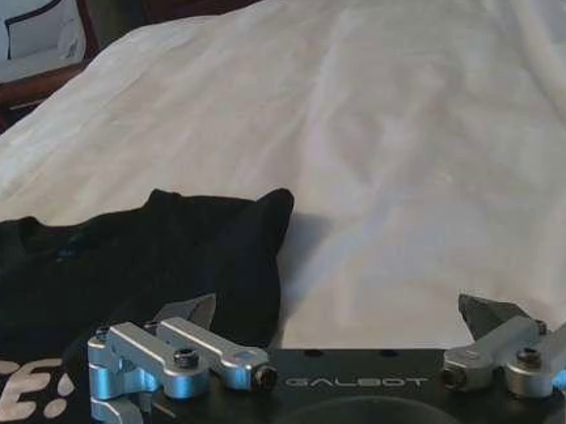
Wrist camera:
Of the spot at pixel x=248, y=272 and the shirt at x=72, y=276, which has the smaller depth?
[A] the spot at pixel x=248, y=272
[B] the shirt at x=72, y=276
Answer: [A]
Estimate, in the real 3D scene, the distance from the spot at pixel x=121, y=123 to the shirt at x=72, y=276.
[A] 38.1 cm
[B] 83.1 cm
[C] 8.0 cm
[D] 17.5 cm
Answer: [A]
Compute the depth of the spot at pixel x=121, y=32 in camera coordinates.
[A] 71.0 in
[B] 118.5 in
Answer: [B]
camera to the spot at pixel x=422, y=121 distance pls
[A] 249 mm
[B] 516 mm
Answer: [B]
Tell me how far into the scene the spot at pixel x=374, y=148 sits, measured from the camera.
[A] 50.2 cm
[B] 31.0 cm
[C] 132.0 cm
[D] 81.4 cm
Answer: [A]
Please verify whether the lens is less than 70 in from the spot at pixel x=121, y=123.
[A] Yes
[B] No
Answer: [A]
